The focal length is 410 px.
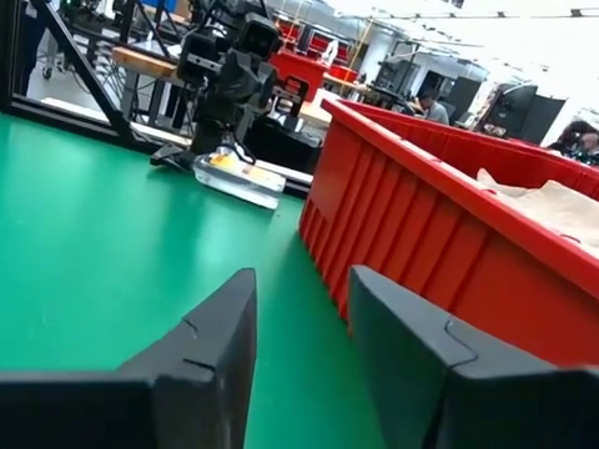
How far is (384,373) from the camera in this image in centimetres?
8.4

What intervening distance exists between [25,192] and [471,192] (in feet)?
1.57

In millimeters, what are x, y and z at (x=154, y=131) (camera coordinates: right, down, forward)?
(-294, -188, 787)

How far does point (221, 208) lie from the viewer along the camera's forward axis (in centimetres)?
62.9

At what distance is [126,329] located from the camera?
0.33 meters

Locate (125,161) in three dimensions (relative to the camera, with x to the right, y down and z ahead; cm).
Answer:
(-29.6, -10.7, 65.9)

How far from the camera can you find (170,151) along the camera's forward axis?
700 mm

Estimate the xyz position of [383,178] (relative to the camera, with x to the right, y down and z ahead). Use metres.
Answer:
(0.085, -0.047, 0.425)

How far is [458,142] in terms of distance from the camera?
2.159 feet

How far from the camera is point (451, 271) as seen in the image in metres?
0.32

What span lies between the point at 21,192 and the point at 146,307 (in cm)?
24.2

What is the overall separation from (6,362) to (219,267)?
0.24 metres

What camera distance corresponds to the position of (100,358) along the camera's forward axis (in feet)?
0.96

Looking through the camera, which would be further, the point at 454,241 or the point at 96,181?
the point at 96,181

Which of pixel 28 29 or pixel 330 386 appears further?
pixel 28 29

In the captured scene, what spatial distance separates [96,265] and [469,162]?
576 millimetres

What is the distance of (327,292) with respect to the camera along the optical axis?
0.52 metres

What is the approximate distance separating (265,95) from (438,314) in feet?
1.65

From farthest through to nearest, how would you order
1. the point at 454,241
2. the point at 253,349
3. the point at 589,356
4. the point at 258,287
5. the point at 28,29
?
the point at 28,29
the point at 258,287
the point at 454,241
the point at 589,356
the point at 253,349

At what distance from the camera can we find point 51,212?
439 mm

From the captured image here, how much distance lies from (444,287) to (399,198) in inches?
4.08

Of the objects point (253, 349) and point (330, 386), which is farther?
point (330, 386)

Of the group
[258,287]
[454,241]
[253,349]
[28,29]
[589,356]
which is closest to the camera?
[253,349]
